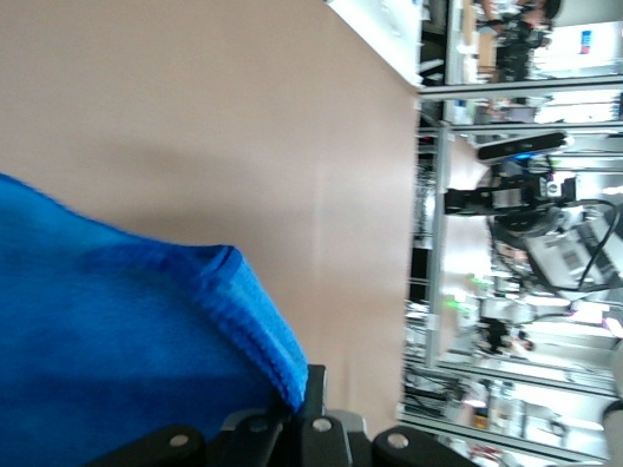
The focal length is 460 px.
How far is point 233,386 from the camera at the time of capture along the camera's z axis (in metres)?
0.140

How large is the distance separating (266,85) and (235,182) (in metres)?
0.180

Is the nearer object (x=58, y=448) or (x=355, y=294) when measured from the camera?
(x=58, y=448)

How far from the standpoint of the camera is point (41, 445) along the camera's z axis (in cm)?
13.8

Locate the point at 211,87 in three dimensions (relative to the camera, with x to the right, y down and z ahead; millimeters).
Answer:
(-136, -200, 634)

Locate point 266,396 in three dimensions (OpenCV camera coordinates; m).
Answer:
(-0.014, 0.050, 0.139)

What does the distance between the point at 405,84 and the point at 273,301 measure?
979 millimetres

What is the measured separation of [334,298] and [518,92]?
2.795 ft

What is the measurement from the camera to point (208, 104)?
2.060 feet

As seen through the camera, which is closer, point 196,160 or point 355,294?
point 196,160

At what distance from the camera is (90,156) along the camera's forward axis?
0.472m

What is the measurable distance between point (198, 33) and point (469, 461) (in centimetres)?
62.1

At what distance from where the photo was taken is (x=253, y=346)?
13.3cm

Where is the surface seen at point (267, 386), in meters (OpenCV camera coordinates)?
(-0.013, 0.046, 0.139)

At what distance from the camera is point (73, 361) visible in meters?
0.143

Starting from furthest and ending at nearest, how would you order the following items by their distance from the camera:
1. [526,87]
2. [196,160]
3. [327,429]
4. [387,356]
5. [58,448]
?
[387,356]
[526,87]
[196,160]
[58,448]
[327,429]

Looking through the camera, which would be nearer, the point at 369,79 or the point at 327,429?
the point at 327,429

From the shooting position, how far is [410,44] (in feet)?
4.966

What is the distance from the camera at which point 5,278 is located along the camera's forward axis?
0.151 meters

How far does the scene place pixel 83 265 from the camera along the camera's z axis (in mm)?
152

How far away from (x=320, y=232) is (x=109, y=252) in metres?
0.820

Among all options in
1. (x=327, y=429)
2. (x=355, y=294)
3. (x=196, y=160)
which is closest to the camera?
(x=327, y=429)

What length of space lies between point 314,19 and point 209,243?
1.709 ft
